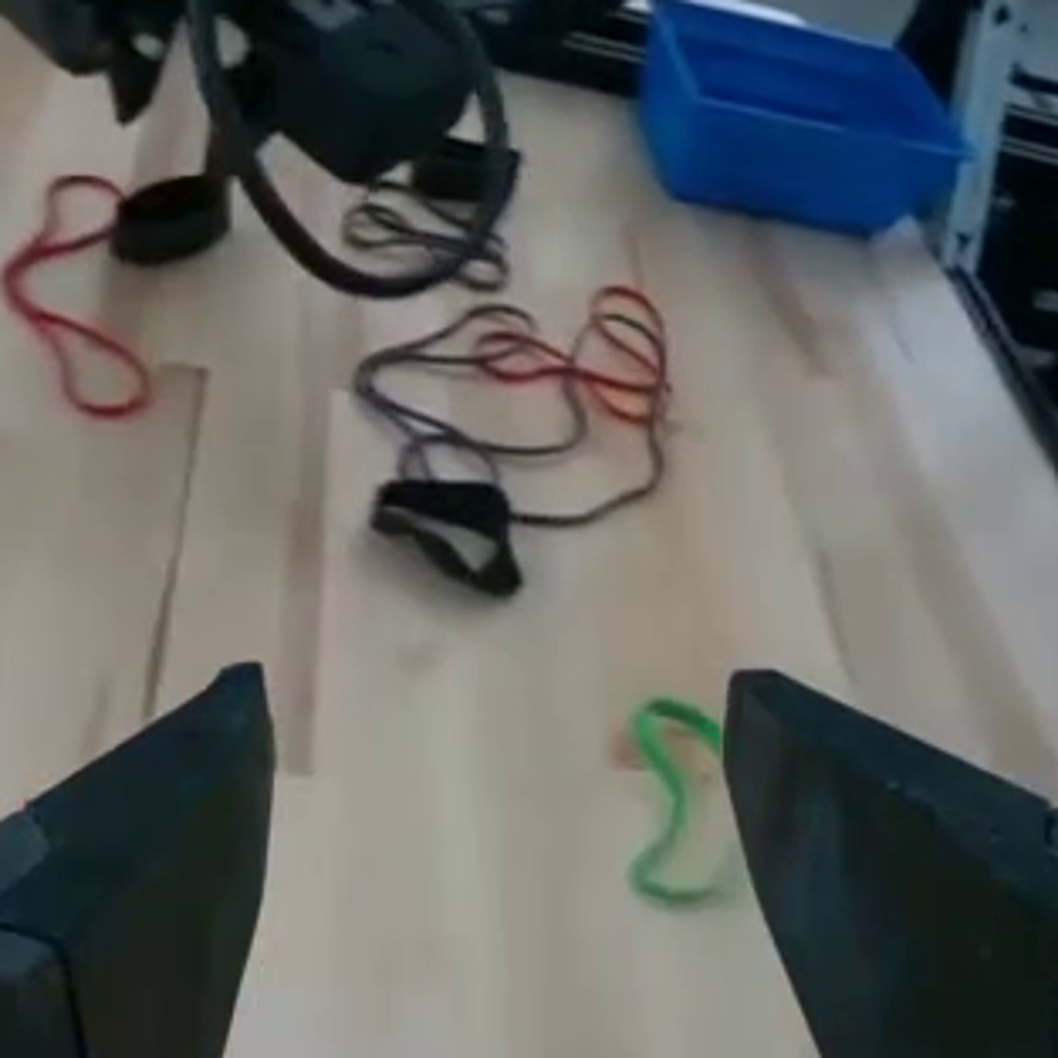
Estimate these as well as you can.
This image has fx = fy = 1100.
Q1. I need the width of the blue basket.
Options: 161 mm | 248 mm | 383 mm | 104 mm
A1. 161 mm

